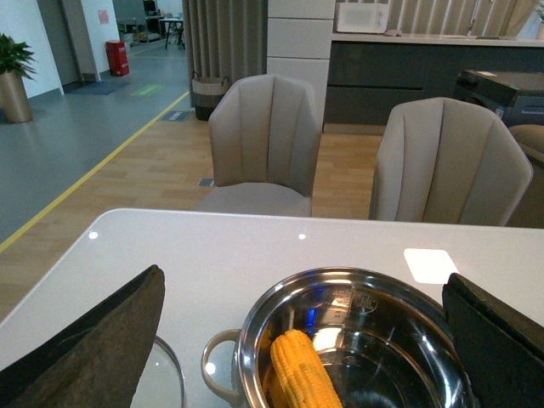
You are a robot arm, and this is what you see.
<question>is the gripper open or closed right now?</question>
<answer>The gripper is open, with its two dark jaws spread wide apart.</answer>
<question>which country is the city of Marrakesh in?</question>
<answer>Marrakesh is in Morocco.</answer>
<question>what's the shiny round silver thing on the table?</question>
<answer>It's a metal cooking pot.</answer>
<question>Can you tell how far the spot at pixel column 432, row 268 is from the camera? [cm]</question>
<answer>65.8</answer>
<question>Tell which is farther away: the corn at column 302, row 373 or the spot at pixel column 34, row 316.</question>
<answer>spot at pixel column 34, row 316</answer>
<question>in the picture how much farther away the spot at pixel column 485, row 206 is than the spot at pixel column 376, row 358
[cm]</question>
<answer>70.5</answer>
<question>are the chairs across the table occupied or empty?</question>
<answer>The chairs across the table are empty.</answer>
